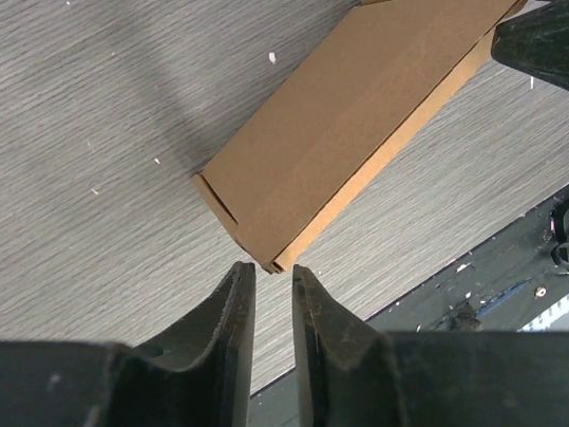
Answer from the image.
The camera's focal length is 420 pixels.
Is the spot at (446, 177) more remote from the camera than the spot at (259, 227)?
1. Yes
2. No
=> 1
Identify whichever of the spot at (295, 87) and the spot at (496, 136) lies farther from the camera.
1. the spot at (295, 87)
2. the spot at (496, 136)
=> 2
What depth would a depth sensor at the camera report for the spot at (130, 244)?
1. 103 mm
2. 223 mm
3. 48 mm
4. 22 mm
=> 2
